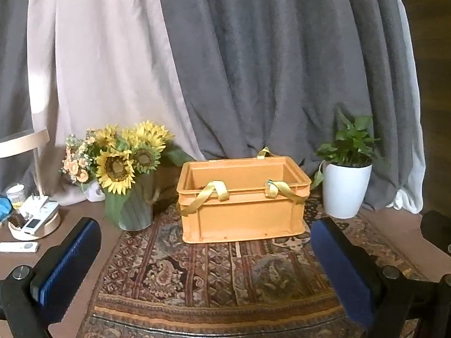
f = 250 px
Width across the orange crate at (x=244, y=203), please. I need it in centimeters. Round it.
29cm.

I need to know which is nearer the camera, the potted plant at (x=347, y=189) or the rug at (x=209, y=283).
The rug.

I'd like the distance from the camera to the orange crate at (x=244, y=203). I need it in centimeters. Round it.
53cm.

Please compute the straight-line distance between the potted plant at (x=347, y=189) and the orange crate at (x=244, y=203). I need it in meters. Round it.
0.28m.

